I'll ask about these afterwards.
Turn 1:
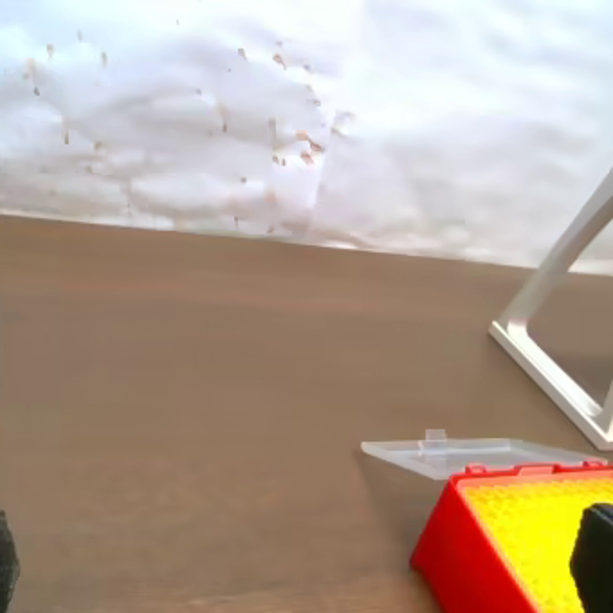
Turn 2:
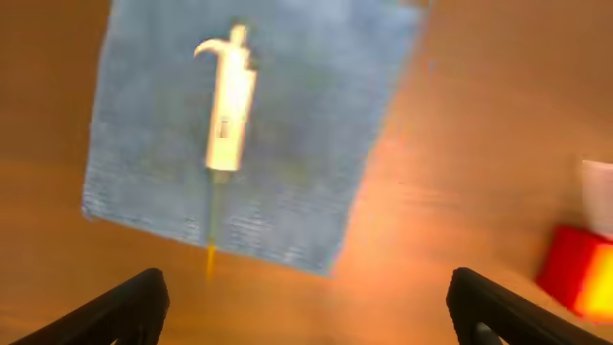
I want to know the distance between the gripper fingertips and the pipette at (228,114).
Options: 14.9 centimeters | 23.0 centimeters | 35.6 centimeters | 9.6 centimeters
23.0 centimeters
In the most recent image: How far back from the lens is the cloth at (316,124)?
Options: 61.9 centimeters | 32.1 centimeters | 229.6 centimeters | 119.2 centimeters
32.1 centimeters
